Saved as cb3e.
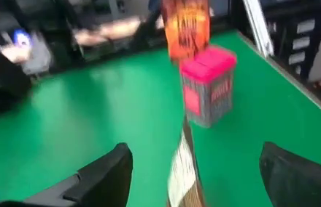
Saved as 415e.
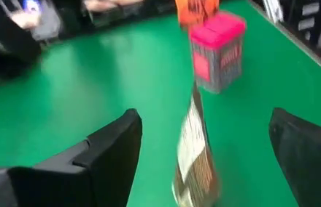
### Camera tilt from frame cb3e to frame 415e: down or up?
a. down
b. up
a

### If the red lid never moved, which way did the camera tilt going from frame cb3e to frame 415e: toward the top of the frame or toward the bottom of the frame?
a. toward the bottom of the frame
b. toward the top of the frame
a

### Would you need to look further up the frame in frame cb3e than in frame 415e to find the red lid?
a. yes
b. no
b

